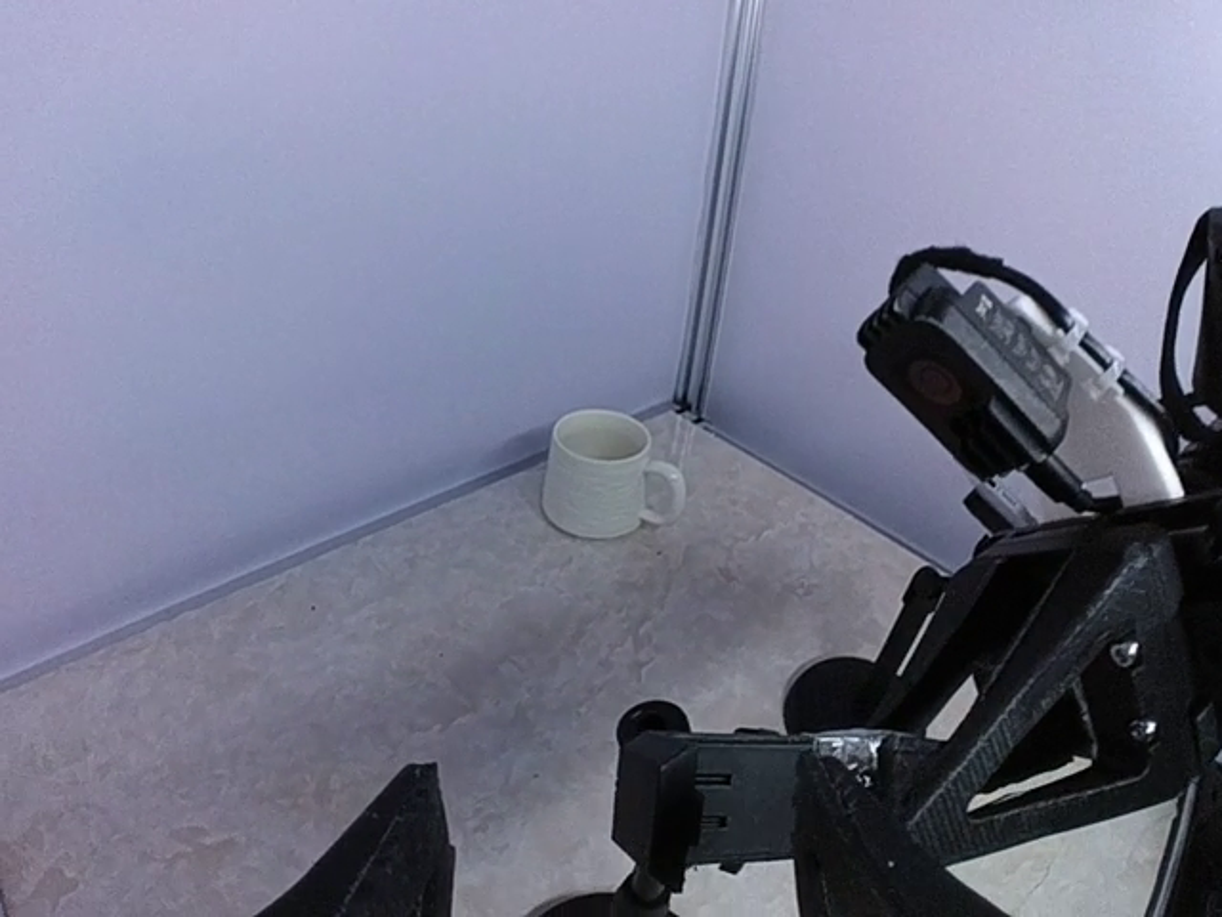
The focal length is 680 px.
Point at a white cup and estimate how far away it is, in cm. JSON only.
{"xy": [600, 463], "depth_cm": 57.4}
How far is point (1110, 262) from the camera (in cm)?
46.9
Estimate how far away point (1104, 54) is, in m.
0.40
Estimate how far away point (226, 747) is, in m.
0.39
